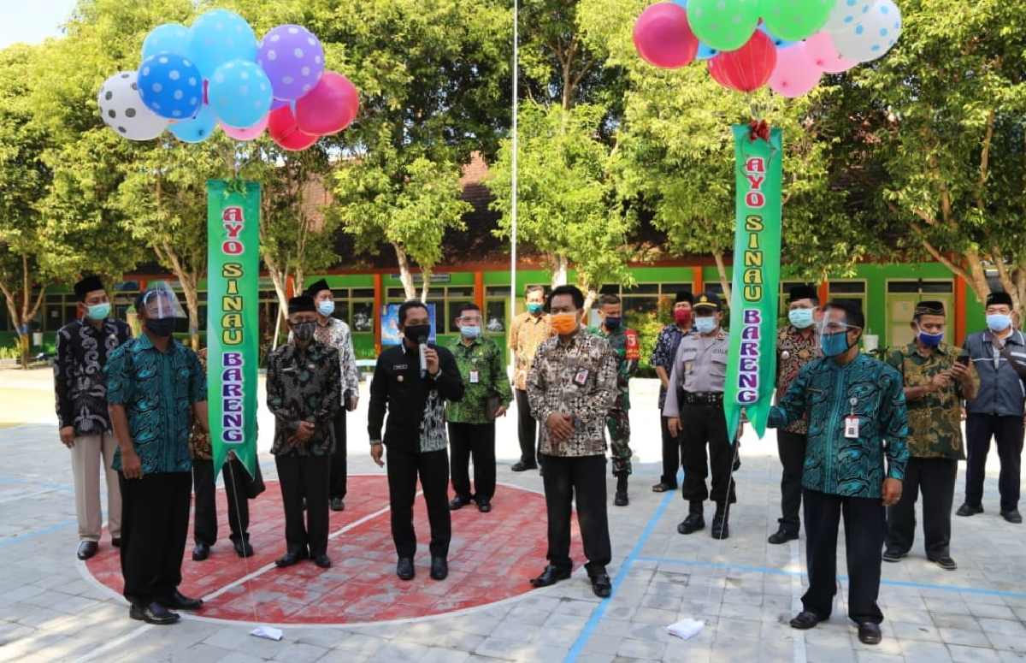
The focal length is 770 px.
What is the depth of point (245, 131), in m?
5.928
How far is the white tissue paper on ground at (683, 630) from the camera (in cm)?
439.5
